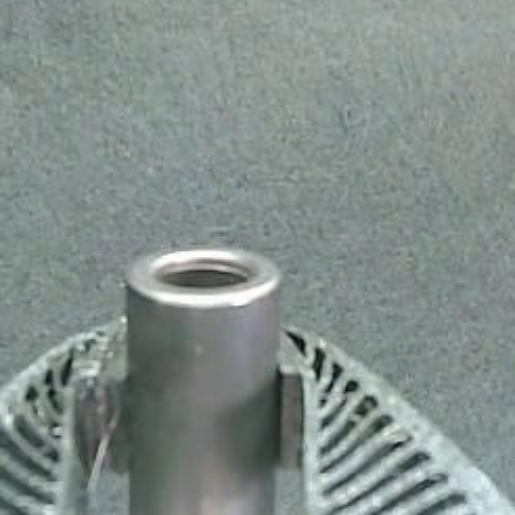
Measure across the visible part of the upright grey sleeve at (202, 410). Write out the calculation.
True size ≈ 2.0 cm
Endpoints: (120, 410), (279, 410)
Size in the image = 279 - 120 = 159 px
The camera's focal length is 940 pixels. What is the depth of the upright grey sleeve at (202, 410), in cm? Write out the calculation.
Distance = focal length × true size / size in the image = 940 × 2.0 / 159 = 11.8 cm
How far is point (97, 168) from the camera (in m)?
0.22
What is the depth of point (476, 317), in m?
0.25
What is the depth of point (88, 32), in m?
0.23
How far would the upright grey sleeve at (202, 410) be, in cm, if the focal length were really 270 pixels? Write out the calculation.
Distance = focal length × true size / size in the image = 270 × 2.0 / 159 = 3.4 cm
